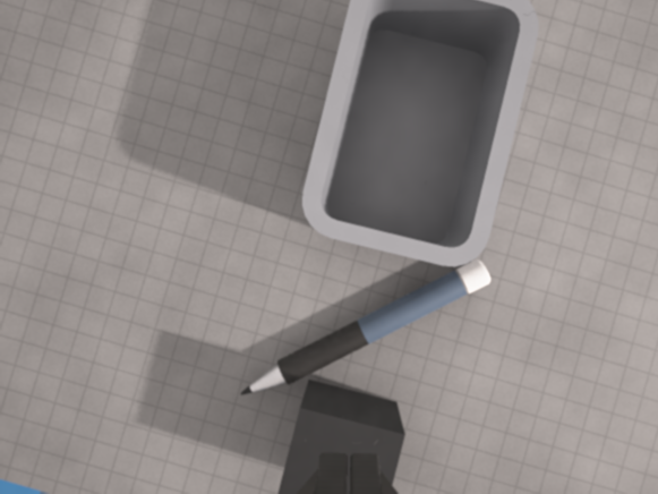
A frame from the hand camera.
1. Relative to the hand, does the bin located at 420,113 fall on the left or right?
right
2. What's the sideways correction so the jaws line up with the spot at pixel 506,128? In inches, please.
2.3 inches right
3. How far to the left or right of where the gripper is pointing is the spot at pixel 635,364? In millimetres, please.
132 millimetres right
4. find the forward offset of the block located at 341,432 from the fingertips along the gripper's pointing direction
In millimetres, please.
82 millimetres
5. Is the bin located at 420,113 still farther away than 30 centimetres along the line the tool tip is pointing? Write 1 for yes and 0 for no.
0
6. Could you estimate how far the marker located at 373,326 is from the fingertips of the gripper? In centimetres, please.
11.5 centimetres
